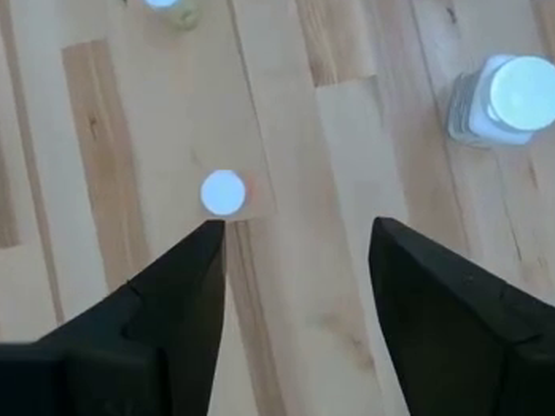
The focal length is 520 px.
Prompt: Left or right: where is the small pale bottle seen at (169,0) relative to the jaws?
Response: left

Prompt: In the wrist cam view, is the small pale bottle seen at (169,0) up or down from where the gripper points, and by how much?
Response: 3.4 cm up

Prompt: Along the approach direction, how far is the small pale bottle seen at (169,0) past the fingertips?
Response: approximately 23.1 cm

